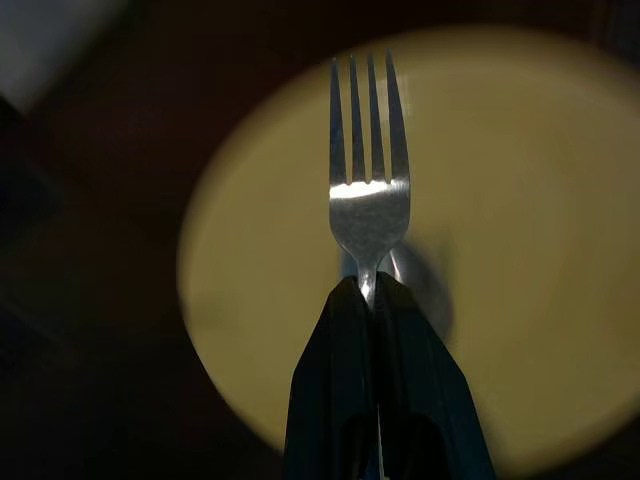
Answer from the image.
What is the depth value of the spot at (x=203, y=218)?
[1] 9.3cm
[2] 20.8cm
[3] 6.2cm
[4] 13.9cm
2
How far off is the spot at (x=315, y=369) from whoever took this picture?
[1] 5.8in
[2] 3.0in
2
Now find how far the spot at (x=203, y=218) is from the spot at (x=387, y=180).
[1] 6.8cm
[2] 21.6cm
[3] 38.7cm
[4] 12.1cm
4
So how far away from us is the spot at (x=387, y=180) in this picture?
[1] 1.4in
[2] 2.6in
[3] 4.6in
3
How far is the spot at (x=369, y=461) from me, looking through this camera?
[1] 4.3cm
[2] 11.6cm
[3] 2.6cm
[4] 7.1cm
4
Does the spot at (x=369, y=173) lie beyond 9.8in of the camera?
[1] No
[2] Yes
1
